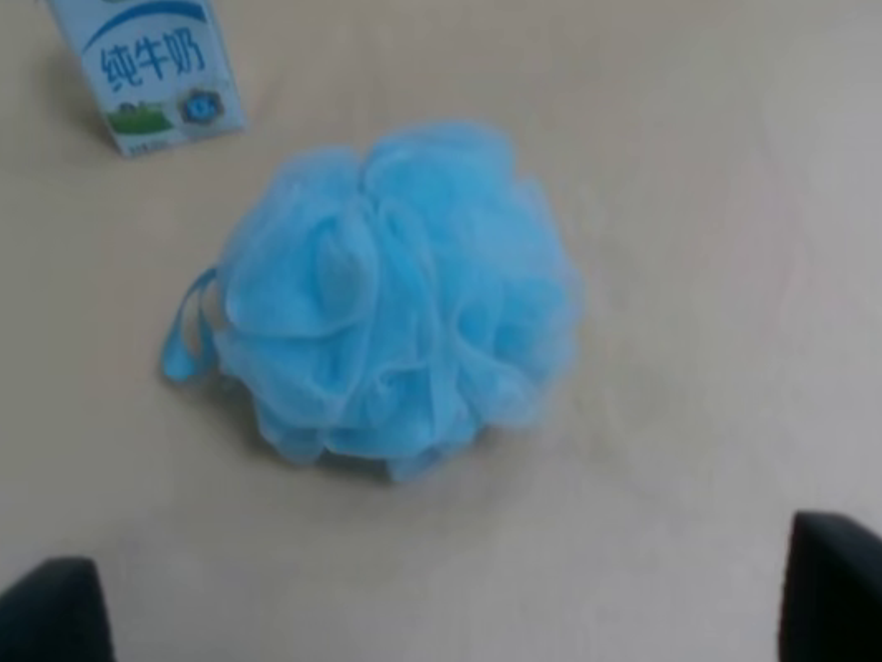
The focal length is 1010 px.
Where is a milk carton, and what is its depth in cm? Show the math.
Pixel: (135, 17)
Edge pixels: (79, 58), (214, 17)
Span in the image = √((214 − 79)² + (58 − 17)²) = 141 px
Real span ≈ 6.2 cm
Depth = focal length × real span ÷ span in the image = 1010 × 6.2 ÷ 141 = 44.4 cm
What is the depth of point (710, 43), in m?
0.538
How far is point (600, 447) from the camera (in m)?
0.417
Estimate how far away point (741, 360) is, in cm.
43.7
